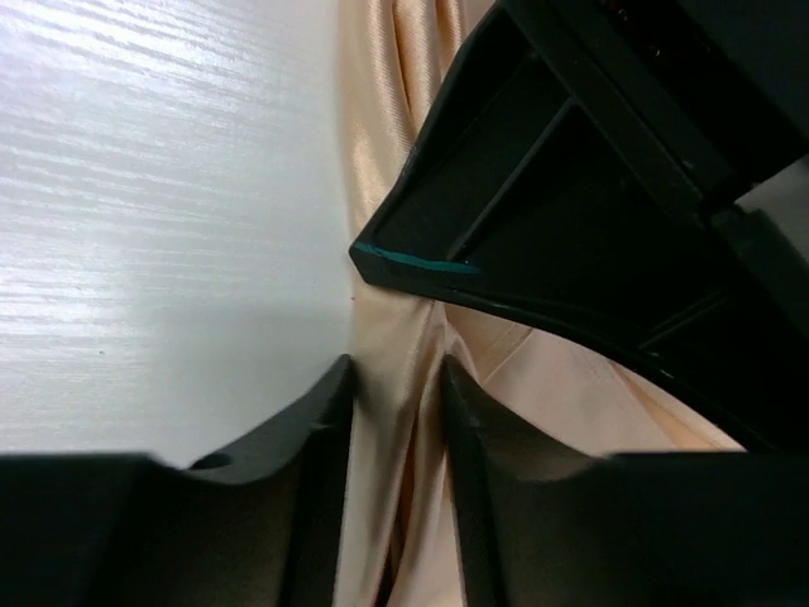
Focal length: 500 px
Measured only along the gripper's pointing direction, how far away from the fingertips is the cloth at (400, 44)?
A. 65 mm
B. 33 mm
A.
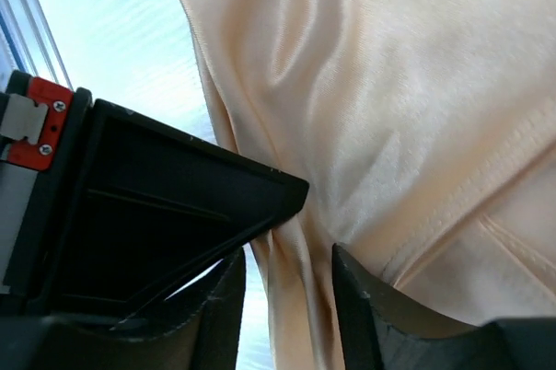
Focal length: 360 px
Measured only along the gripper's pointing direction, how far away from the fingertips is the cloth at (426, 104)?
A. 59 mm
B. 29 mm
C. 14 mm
C.
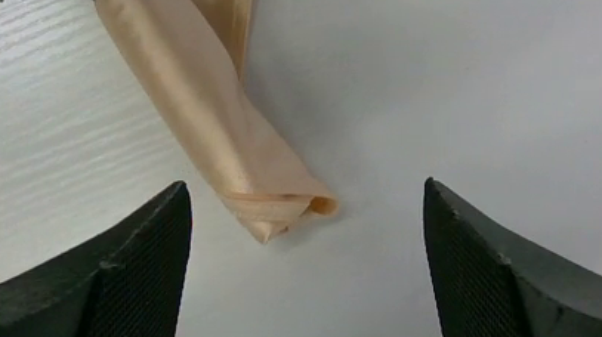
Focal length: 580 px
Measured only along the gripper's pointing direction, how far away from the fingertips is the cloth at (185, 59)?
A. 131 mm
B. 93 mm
B.
